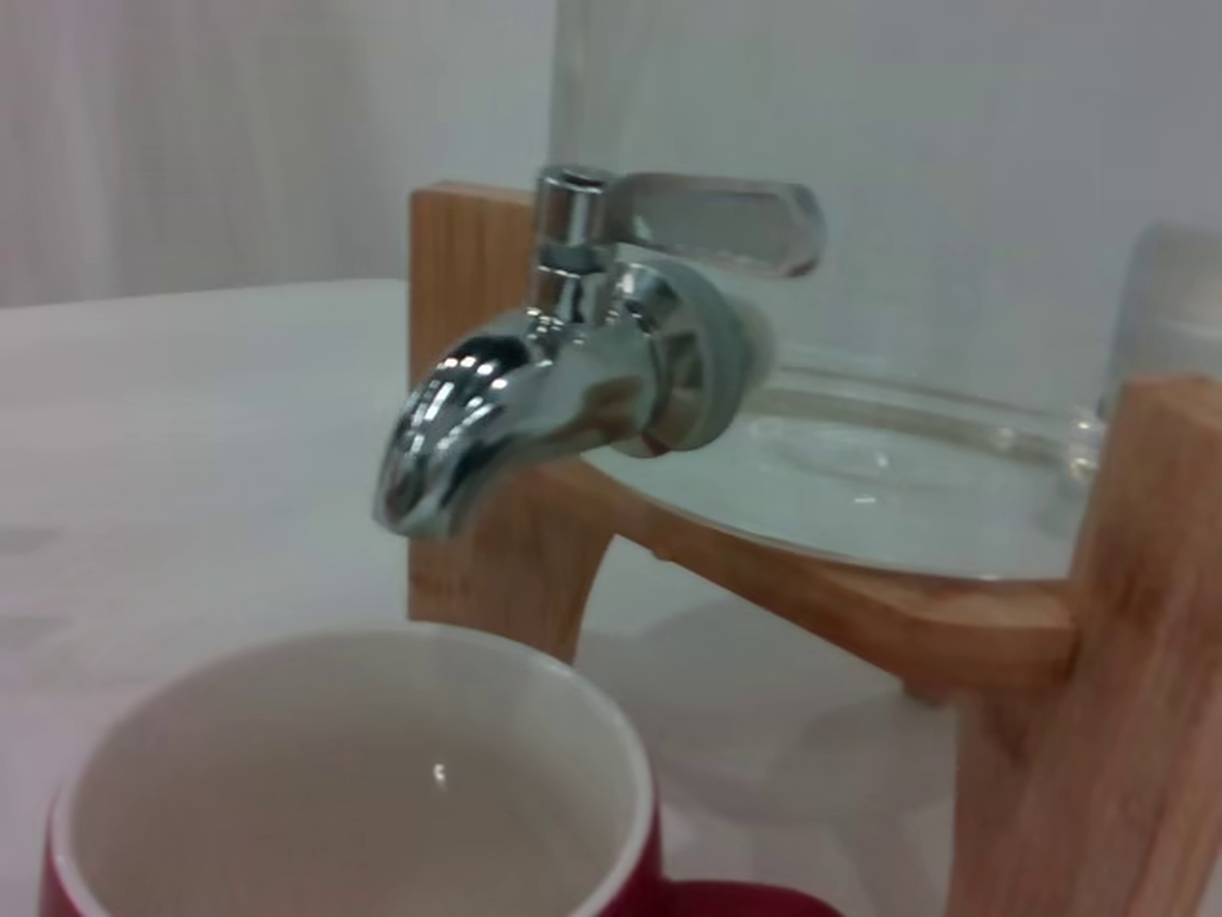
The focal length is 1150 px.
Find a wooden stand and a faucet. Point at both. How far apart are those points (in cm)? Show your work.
Wooden stand: pixel (1083, 679), depth ≈ 18.8 cm
Faucet: pixel (625, 354), depth ≈ 18.4 cm
Offset across the image ≈ 9.0 cm
Depth offset = 18.8 - 18.4 = 0.4 cm
Total distance = √(offset across the image² + depth offset²) = √(9.0² + 0.4²) = 9.0 cm
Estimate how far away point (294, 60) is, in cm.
77.2
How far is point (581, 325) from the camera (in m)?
0.18
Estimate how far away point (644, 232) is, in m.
0.16
